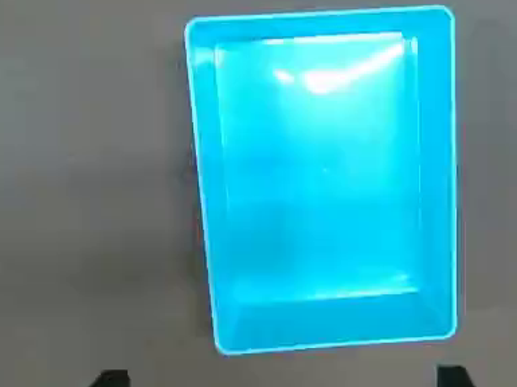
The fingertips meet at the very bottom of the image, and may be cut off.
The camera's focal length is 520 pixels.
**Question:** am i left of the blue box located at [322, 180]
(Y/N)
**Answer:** Y

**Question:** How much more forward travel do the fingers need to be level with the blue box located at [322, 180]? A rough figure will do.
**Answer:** about 43cm

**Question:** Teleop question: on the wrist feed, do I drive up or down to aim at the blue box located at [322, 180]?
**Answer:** up

